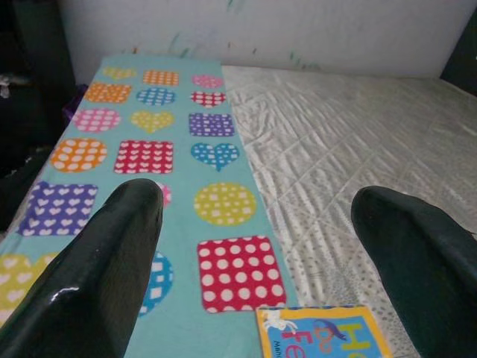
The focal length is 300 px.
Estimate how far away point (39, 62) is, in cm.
99.5
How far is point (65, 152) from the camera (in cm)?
70.9
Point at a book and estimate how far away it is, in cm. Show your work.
Location: (337, 332)
Edge pixels: (259, 331), (380, 331)
Size in pixels = 380 - 259 = 121 px
Physical size: about 18.6 cm
Distance from the camera = focal length * physical size / size in pixels = 300 * 18.6 / 121 = 46.1 cm
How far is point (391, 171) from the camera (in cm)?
82.5
